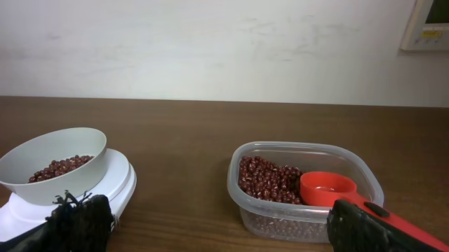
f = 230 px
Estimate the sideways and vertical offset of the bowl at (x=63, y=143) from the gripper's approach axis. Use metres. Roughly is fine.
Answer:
0.24 to the left, 0.09 down
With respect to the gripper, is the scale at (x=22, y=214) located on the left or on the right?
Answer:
left
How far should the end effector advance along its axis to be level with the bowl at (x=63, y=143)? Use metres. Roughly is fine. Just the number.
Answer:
0.22
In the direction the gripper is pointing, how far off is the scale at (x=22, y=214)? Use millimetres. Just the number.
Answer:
121
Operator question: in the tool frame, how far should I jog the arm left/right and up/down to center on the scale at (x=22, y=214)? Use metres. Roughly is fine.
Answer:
0.23 to the left, 0.13 down
